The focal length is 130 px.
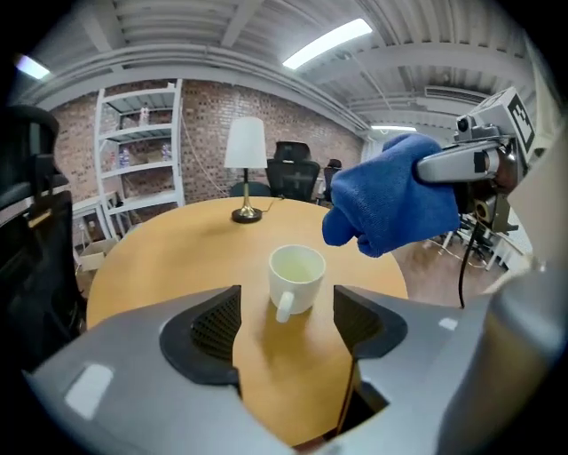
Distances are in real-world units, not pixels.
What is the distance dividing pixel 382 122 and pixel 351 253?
5.395 metres

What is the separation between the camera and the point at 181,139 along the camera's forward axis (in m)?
1.468

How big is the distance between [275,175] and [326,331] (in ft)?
3.956

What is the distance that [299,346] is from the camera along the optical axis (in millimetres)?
153

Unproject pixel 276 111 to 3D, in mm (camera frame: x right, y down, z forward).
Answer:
(-185, -2148, 2132)

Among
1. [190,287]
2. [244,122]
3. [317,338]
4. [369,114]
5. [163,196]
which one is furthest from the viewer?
[369,114]

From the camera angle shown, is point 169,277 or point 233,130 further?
point 233,130

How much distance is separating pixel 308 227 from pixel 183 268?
422 millimetres

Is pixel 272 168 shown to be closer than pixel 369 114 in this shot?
Yes

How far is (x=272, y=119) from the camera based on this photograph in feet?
7.083

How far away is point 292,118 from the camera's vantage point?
7.825 ft

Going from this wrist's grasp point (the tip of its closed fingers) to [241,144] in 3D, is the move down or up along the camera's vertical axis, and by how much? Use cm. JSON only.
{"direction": "up", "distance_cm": 30.7}

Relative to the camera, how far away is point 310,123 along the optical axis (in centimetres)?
267.0

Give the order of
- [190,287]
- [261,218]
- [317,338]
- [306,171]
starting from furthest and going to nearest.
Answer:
1. [306,171]
2. [261,218]
3. [190,287]
4. [317,338]

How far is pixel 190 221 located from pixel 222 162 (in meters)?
1.910

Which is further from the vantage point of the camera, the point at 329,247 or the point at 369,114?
the point at 369,114

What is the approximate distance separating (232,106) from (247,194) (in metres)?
2.252

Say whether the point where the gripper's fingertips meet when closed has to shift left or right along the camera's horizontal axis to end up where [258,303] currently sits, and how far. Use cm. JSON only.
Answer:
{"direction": "left", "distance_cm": 5.7}

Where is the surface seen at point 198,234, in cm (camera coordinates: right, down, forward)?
(-29.7, 3.7, 40.7)

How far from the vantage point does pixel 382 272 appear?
297 millimetres

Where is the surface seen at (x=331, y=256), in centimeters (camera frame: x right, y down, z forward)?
(12.7, 9.3, 35.8)

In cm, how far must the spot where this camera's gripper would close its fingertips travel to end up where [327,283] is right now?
19.5

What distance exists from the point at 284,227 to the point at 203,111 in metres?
2.307

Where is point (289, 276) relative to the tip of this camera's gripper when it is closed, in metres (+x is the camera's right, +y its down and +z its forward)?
(-0.001, 0.049, 0.136)

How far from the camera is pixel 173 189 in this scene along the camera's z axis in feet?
5.268

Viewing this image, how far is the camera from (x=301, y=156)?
41.30 inches

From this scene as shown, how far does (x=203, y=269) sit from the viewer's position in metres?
0.273
